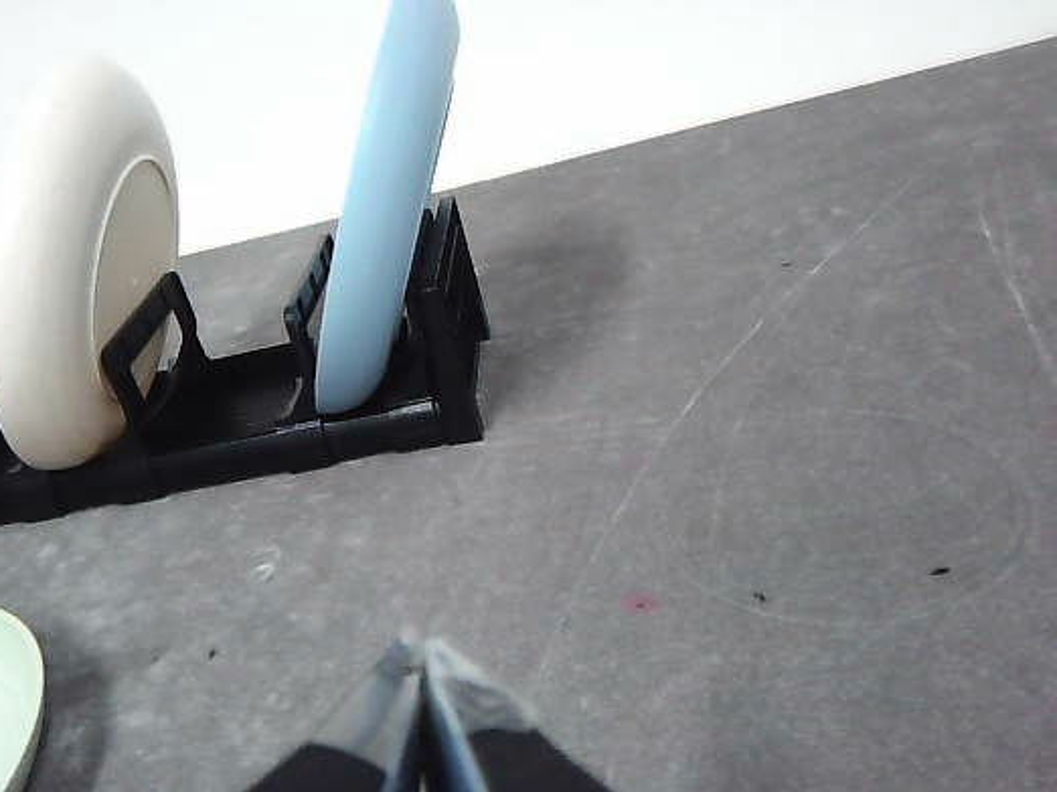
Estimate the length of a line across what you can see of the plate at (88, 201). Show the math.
True span ~ 18.3 cm
Edge pixels: (59, 468), (104, 61)
Span in the image = sqrt((104 - 59)**2 + (468 - 61)**2) = 409 px
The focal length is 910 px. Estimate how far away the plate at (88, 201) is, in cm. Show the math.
Depth = focal length * true span / span in the image = 910 * 18.3 / 409 = 40.7 cm
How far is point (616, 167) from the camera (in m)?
0.674
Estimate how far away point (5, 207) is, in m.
0.356
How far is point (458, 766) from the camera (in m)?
0.095
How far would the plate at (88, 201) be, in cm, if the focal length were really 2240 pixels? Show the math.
Depth = focal length * true span / span in the image = 2240 * 18.3 / 409 = 100.2 cm
